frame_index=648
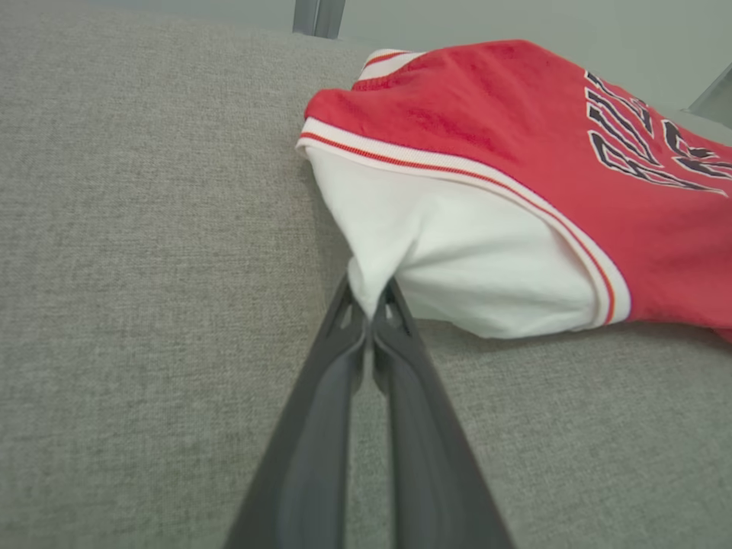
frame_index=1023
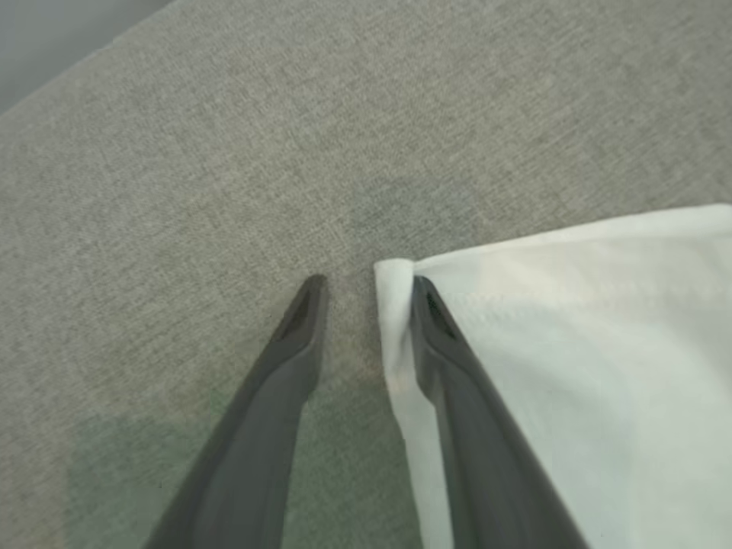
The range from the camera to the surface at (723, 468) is 9.7 cm.
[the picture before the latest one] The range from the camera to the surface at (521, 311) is 13.6 cm.
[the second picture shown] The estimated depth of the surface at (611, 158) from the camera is 10.2 cm.
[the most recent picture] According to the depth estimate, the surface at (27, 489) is 9.7 cm from the camera.
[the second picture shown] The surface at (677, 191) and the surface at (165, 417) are 15.2 cm apart.
